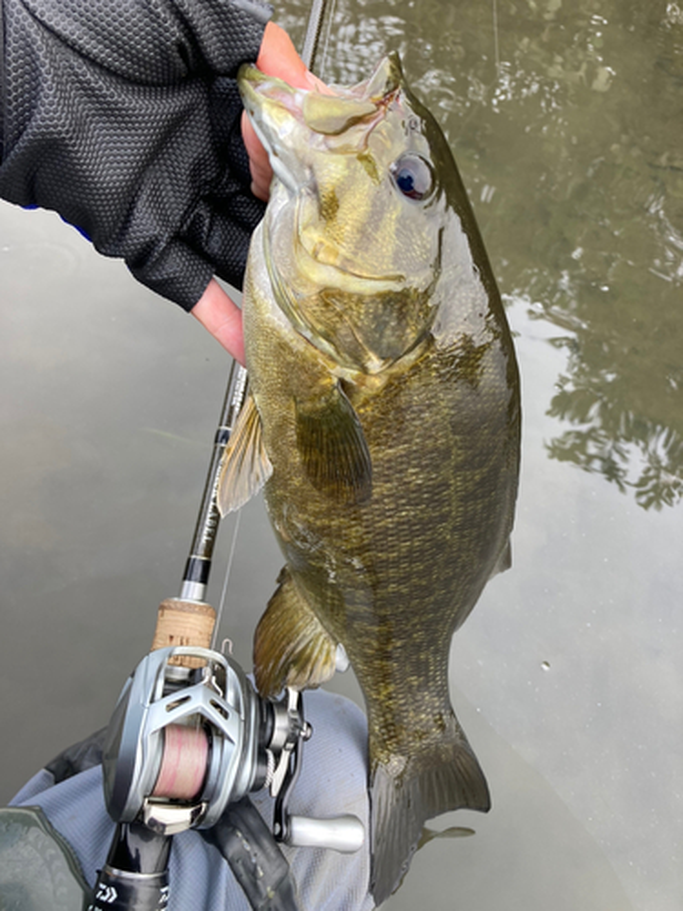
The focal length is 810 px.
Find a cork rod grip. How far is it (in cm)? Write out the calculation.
Pixel: (184, 627)
Edges: (179, 664), (188, 602)
Span in pixels = sqrt((188 - 179)**2 + (664 - 602)**2) = 63 px
Actual span ~ 2.6 cm
Distance from the camera = focal length * actual span / span in pixels = 810 * 2.6 / 63 = 33.4 cm
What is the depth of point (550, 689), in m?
0.44
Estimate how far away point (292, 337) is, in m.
0.26
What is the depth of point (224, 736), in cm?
28.3
